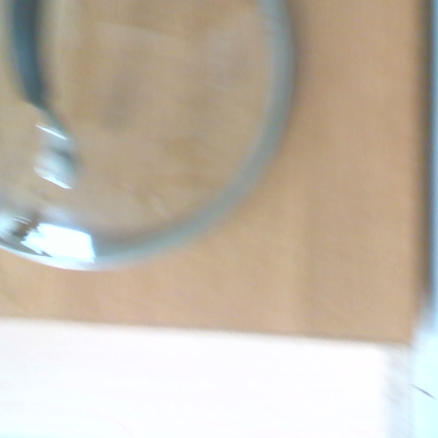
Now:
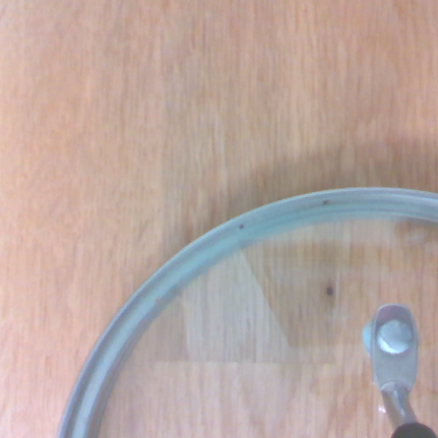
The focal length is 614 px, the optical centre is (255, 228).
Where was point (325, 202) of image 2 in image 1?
out of view
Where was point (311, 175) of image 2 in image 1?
out of view
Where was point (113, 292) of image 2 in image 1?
out of view
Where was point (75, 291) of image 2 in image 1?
out of view
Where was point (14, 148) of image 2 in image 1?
out of view
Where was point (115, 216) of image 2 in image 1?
out of view
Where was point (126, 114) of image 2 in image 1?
out of view
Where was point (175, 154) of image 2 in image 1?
out of view
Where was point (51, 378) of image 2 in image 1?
out of view
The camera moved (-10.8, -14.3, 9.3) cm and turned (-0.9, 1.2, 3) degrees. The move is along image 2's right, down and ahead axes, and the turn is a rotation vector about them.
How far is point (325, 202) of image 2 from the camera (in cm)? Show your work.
Same point in image 1: out of view, so can't triangulate
Depth ≈ 17.4 cm
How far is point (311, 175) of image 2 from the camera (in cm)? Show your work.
Same point in image 1: out of view, so can't triangulate
Depth ≈ 17.8 cm
